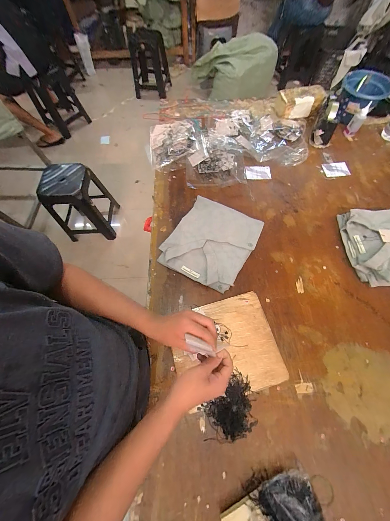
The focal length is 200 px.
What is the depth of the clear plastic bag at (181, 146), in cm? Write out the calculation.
Edges: (149, 149), (204, 135)
Real span ≈ 24.3 cm
Span in pixels = √((204 - 149)² + (149 - 135)²) = 57 px
Depth = focal length × real span / span in pixels = 200 × 24.3 / 57 = 85.3 cm
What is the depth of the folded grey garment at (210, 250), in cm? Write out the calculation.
Edges: (177, 224), (247, 259)
Real span ≈ 26.2 cm
Span in pixels = √((247 - 177)² + (259 - 224)²) = 78 px
Depth = focal length × real span / span in pixels = 200 × 26.2 / 78 = 67.2 cm
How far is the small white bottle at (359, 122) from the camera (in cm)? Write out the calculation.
Edges: (370, 101), (346, 137)
Real span ≈ 18.5 cm
Span in pixels = √((370 - 346)² + (137 - 101)²) = 43 px
Depth = focal length × real span / span in pixels = 200 × 18.5 / 43 = 86.0 cm
